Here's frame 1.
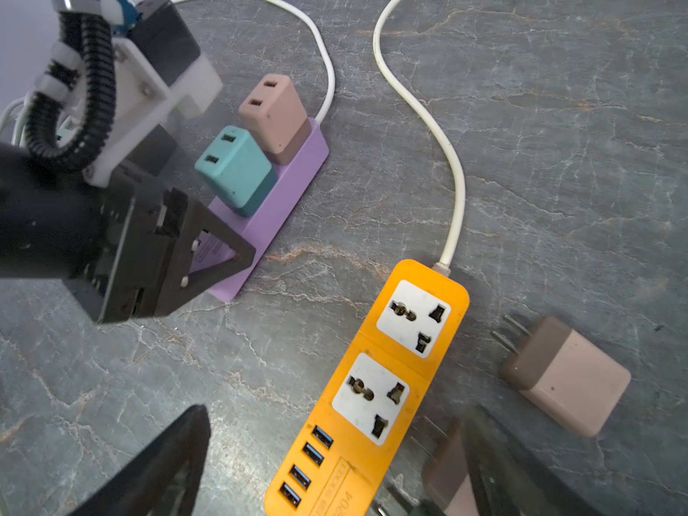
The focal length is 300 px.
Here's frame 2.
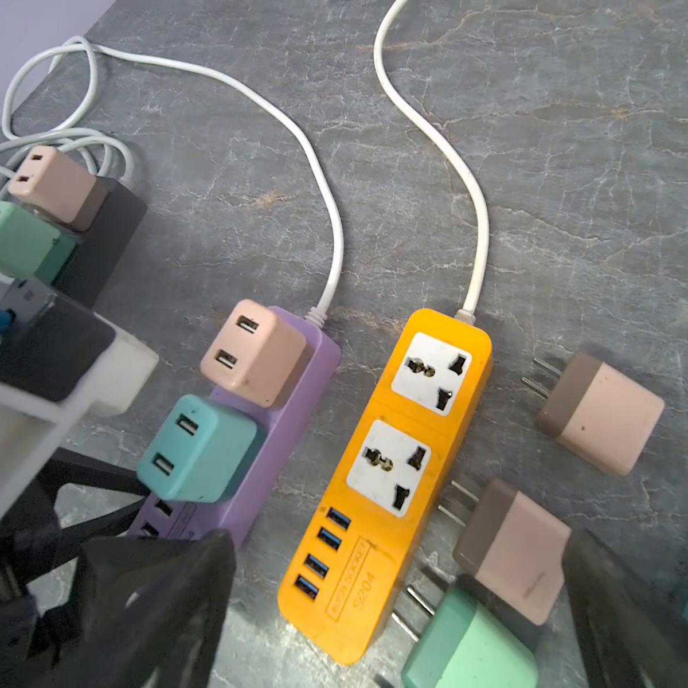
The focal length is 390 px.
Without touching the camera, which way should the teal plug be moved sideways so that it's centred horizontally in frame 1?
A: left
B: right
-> B
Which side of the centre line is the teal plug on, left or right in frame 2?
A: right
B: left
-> B
